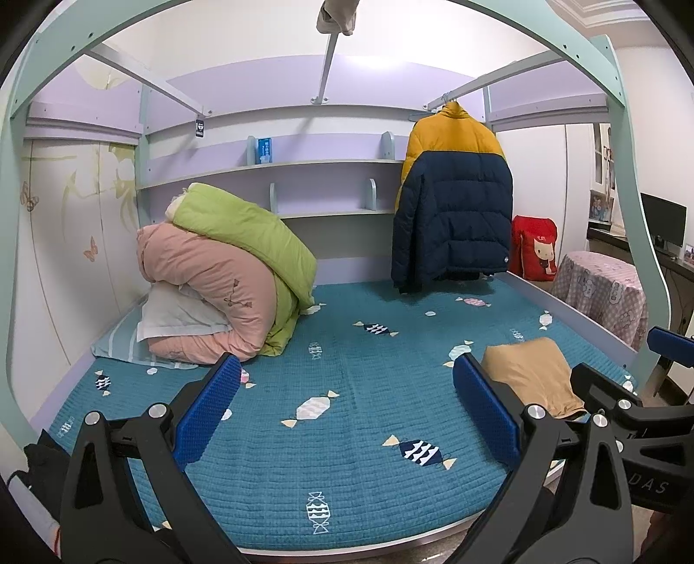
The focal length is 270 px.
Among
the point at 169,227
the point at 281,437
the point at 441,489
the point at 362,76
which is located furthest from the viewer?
the point at 362,76

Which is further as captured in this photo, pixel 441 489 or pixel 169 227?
pixel 169 227

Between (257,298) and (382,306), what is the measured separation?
581 millimetres

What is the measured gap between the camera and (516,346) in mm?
545

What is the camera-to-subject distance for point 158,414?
2.53 inches

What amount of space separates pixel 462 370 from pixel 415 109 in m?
1.40

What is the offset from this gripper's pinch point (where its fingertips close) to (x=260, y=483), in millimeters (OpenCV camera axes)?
(-173, 374, 263)

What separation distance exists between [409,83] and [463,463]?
1.54 metres

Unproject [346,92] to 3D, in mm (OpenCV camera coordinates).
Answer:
(-3, -905, 1054)

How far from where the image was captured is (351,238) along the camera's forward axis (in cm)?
134.4

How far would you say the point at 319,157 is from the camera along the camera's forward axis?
116.2cm

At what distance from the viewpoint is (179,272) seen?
2.318 ft

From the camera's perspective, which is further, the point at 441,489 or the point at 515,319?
the point at 515,319

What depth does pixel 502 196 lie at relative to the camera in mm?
967

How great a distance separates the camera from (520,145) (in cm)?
130.2

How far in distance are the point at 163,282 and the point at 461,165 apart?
122.5cm

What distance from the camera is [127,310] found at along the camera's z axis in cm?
91.6

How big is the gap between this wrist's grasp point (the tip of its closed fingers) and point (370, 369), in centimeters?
67.6

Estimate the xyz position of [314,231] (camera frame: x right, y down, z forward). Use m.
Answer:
(-0.163, -0.238, 1.302)

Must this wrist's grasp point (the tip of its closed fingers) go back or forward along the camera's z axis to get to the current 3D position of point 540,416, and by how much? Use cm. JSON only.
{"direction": "back", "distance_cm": 6.9}

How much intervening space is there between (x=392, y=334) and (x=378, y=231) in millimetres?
604

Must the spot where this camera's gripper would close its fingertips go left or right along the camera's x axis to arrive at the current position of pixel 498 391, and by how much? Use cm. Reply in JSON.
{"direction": "right", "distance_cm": 5.6}

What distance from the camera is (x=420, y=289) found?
1.17 m

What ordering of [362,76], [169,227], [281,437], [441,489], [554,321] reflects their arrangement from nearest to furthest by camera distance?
[441,489] → [281,437] → [169,227] → [554,321] → [362,76]

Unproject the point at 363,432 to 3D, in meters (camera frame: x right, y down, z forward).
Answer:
(0.038, 0.353, 0.543)

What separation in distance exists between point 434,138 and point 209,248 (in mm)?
924

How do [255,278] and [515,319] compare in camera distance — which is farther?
[515,319]
